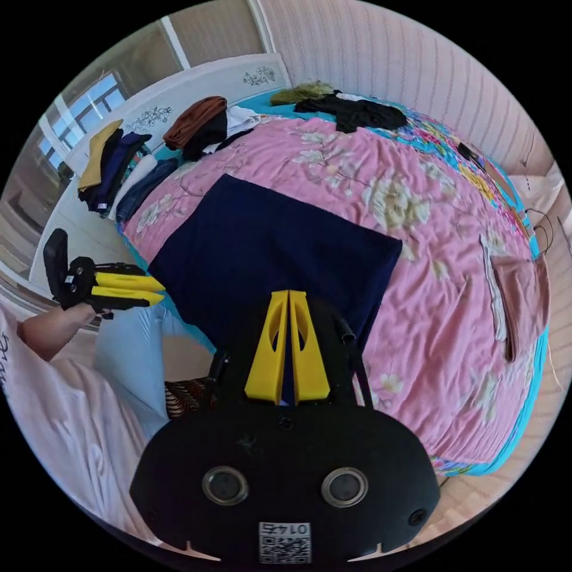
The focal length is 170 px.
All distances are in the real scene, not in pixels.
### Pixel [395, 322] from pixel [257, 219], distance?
About 276 mm.

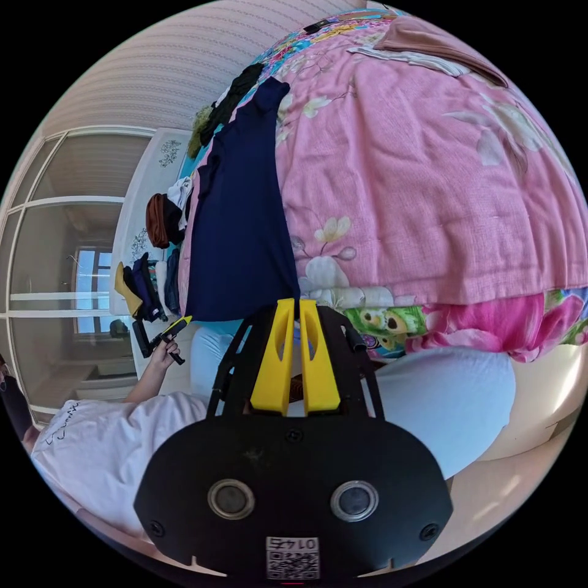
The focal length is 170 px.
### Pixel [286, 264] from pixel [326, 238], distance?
About 54 mm.

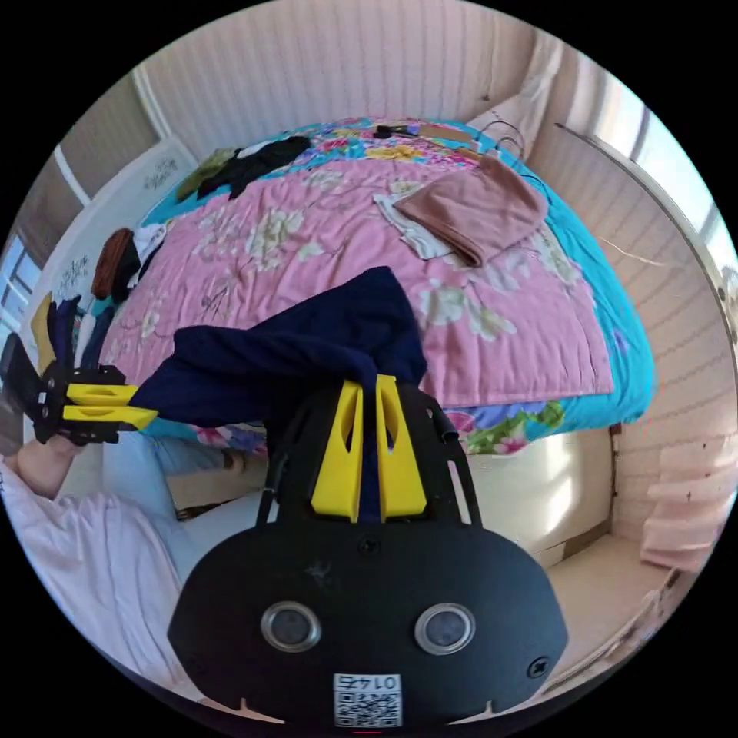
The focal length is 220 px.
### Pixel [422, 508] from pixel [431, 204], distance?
About 477 mm.

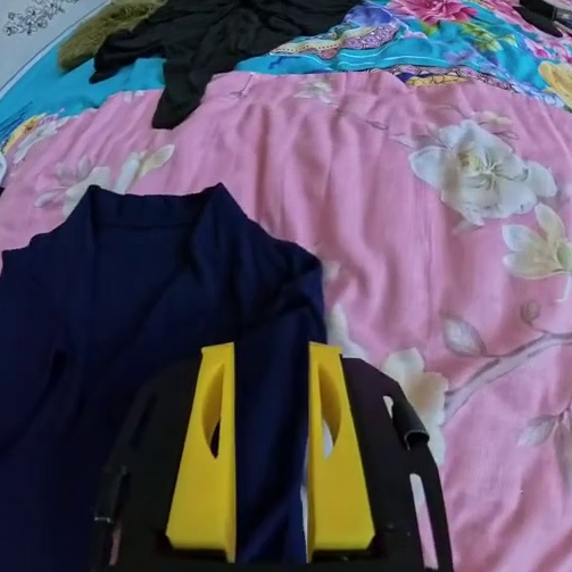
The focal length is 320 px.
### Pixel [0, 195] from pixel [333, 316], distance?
About 546 mm.

